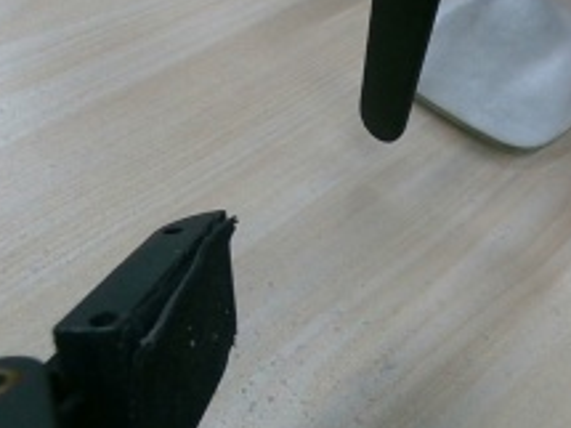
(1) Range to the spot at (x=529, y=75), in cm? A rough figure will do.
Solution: 17cm
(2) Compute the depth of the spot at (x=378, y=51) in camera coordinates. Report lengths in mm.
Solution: 144mm
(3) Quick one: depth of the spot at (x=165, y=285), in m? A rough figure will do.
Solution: 0.08m
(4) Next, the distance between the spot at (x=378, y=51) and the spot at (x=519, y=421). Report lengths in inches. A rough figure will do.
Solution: 4in
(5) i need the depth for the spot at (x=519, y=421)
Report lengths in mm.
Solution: 131mm
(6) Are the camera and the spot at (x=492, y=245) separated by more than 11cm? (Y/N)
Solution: Y
